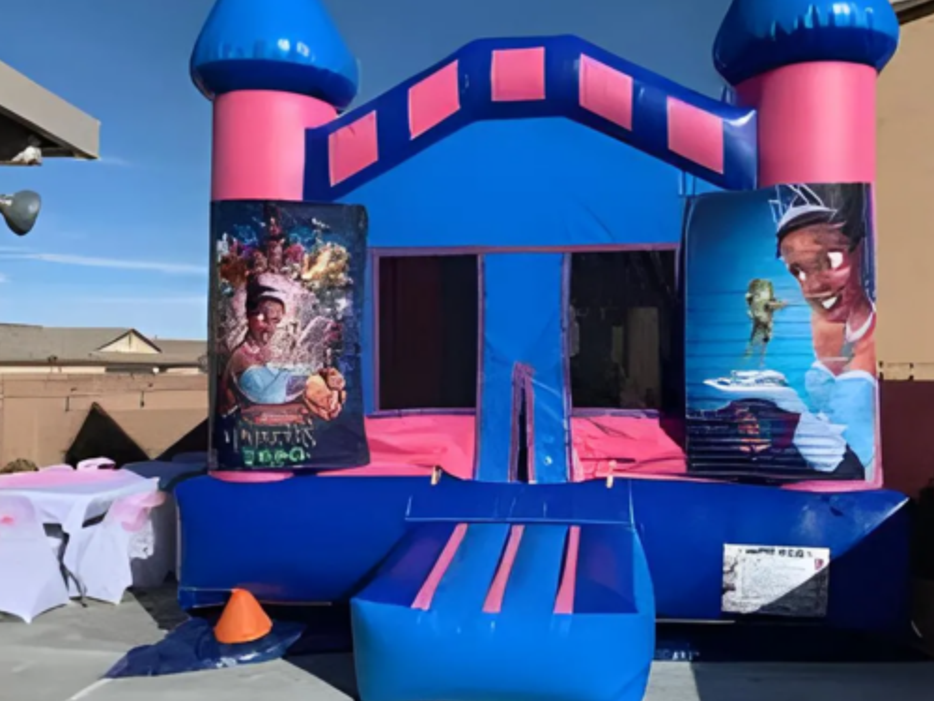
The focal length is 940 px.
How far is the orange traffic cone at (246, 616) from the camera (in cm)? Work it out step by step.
Endpoints: (214, 626), (272, 626)
True size ≈ 28.0 cm
Size in pixels = 272 - 214 = 58 px
Depth = focal length × true size / size in pixels = 940 × 28.0 / 58 = 453.8 cm
